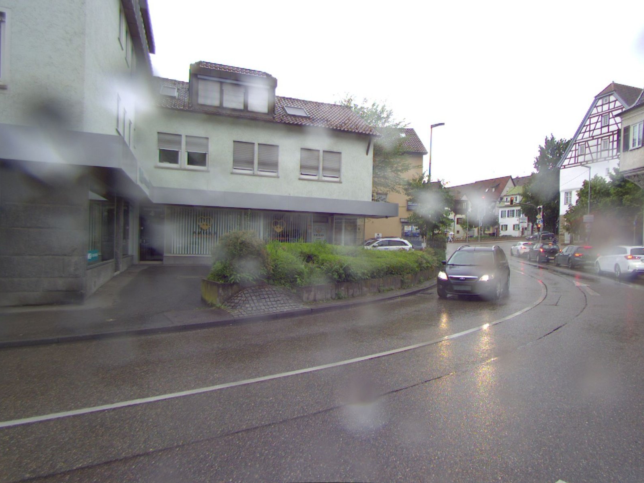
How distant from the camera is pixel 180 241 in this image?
1824cm

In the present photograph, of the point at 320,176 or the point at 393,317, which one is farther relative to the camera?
the point at 320,176

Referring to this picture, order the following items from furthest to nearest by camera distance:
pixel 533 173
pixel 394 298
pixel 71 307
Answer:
1. pixel 533 173
2. pixel 394 298
3. pixel 71 307

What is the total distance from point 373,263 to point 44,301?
8.57 m

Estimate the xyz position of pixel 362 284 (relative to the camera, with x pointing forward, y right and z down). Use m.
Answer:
(11.94, 1.21, 1.26)

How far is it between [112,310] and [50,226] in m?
2.26

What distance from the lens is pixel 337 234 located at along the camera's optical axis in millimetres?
24100

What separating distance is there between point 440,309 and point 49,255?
10.0 m

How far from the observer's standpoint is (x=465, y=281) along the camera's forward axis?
38.0 ft

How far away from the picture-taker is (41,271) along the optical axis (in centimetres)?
865

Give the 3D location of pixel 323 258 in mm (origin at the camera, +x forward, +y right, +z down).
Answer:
(12136, 55, 497)

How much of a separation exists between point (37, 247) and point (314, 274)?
6399 mm

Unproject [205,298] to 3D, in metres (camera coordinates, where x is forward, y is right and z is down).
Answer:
(9.60, -2.79, 1.31)

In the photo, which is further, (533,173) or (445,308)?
(533,173)

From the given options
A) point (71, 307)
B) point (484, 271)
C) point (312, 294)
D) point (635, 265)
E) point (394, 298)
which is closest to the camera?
point (71, 307)

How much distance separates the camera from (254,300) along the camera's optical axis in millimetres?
9201

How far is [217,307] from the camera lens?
8.94 metres

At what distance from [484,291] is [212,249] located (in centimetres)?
775

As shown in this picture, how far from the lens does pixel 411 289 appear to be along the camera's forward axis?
44.4 feet

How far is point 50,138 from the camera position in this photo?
8159 mm

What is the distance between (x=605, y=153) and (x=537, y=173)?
26368mm

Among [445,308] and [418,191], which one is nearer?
[445,308]

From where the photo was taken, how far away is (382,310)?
12.7 metres
